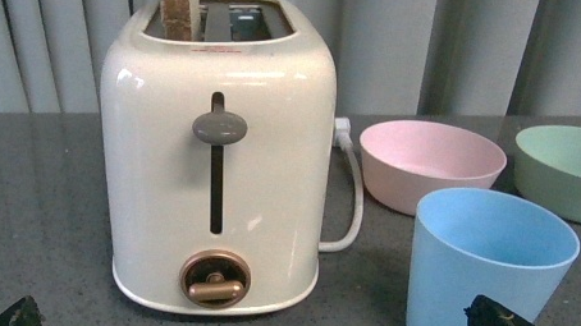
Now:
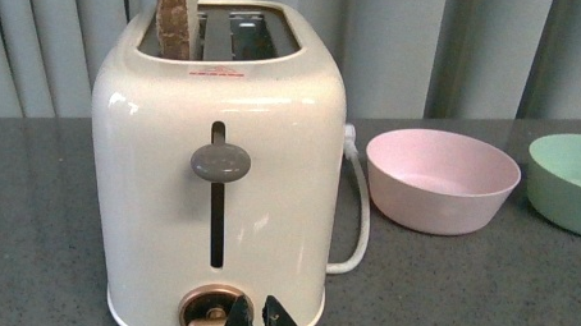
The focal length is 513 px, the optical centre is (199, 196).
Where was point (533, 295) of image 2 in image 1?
hidden
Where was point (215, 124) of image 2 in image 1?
[215, 95]
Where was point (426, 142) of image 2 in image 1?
[417, 133]
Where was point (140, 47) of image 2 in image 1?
[145, 31]
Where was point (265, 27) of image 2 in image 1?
[263, 19]
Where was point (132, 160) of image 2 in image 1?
[138, 130]
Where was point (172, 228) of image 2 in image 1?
[174, 195]
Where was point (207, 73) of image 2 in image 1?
[208, 50]
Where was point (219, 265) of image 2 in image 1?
[218, 231]
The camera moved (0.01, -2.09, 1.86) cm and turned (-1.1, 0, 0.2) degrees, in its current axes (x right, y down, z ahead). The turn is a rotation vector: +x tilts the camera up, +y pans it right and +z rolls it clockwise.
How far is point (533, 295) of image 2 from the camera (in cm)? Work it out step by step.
In image 1: hidden, so can't triangulate
Depth ≈ 34.1 cm
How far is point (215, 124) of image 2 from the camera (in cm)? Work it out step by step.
In image 1: (215, 95)
Lens distortion: small
Corrected for the turn = (215, 95) rotated by (1.1, 0, -0.2) degrees = (215, 85)
Disparity in y = 85 − 124 = -39 px
Pixels from centre = 85 − 196 = -111 px
Depth = (focal length × move down − pixels from centre × move ahead) ÷ disparity = (513 × (-2.09) − (-111) × 1.86) ÷ (-39) = (-1072.17 − (-206.46)) ÷ (-39) = -865.71 ÷ (-39) = 22.2 cm
